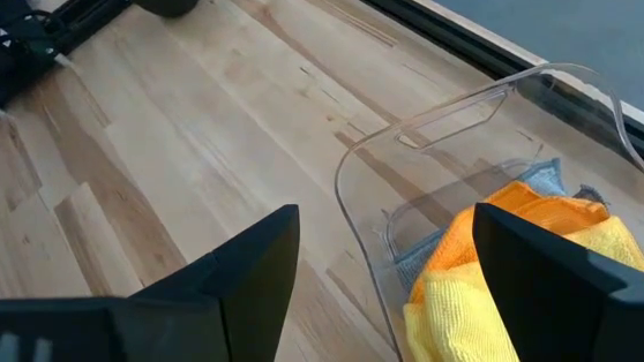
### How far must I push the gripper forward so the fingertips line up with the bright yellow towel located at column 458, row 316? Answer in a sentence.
The forward distance from the fingertips along the gripper's pointing direction to the bright yellow towel located at column 458, row 316 is 59 mm.

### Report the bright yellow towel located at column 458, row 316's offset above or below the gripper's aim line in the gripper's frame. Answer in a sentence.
The TCP, moving up or down in the gripper's own frame to center on the bright yellow towel located at column 458, row 316, needs to go 93 mm down.

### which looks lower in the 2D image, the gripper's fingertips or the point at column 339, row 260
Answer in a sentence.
The point at column 339, row 260 is lower in the 2D image.

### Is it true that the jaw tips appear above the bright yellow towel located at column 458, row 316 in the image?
Yes.

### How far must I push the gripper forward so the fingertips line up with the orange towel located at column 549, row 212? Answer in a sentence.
The forward distance from the fingertips along the gripper's pointing direction to the orange towel located at column 549, row 212 is 117 mm.

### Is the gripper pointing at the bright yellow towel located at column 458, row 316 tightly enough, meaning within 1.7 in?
No.

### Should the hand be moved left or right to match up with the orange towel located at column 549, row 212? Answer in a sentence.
Relative to the gripper, the orange towel located at column 549, row 212 is on the right.

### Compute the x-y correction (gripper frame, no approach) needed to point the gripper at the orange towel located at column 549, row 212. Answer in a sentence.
The alignment correction needed for the orange towel located at column 549, row 212 in gripper coordinates is 115 mm right and 63 mm down.

